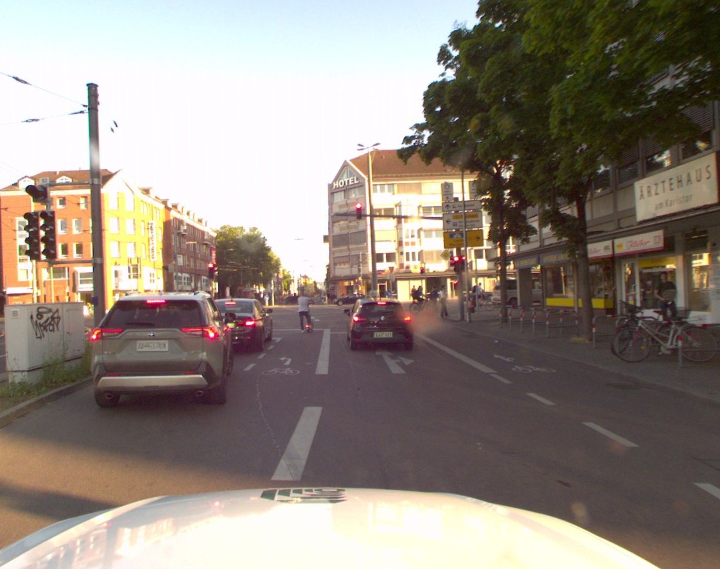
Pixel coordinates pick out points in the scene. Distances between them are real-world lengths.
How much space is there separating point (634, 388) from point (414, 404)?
12.7 feet

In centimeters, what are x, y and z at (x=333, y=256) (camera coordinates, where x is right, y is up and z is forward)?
(-423, 391, 7369)

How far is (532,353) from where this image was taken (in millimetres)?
13656

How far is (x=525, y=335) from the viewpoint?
17192mm

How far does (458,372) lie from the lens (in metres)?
10.6

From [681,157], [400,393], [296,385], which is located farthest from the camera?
[681,157]

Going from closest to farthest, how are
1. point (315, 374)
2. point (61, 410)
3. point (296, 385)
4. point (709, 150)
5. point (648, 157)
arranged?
point (61, 410) → point (296, 385) → point (315, 374) → point (709, 150) → point (648, 157)

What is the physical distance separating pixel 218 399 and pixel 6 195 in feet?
239

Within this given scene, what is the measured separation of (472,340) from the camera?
1707 centimetres

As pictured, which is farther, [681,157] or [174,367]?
[681,157]

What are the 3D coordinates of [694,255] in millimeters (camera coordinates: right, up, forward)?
(10306, 883, 17687)

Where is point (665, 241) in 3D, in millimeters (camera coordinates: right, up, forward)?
(10549, 1480, 19713)

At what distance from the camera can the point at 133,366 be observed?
641 cm

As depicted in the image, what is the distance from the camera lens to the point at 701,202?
14.3m

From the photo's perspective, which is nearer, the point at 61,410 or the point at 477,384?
the point at 61,410

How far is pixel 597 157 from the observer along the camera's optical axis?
11427mm

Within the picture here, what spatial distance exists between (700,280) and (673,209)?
143 inches

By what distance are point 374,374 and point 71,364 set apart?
5850 mm

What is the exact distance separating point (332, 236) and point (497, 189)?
5341cm

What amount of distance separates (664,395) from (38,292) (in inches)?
2397

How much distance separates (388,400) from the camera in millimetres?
7702

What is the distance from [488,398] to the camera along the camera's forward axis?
7.93m

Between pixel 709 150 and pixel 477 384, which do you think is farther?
pixel 709 150
